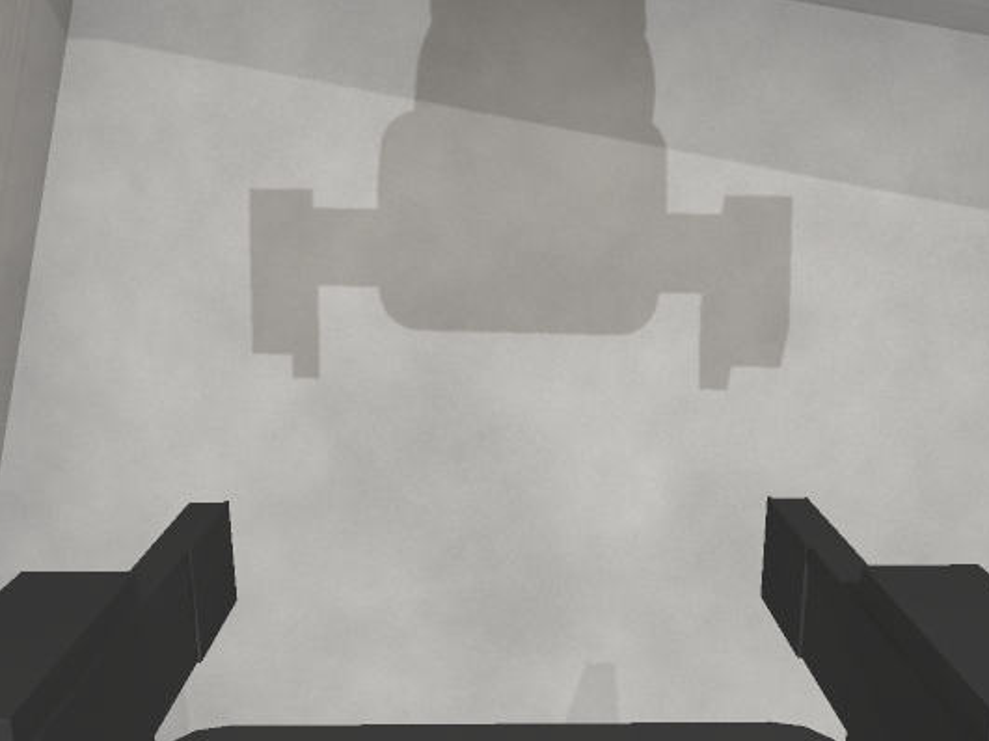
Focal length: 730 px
1. camera view, up or down, to get the fingers pointed at the tray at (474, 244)
up
2. How far should the hand move laterally to line up with the tray, in cm?
left 0.6
3. I need to line up with the point at (680, 99). How far sideways, in cm?
right 4.8
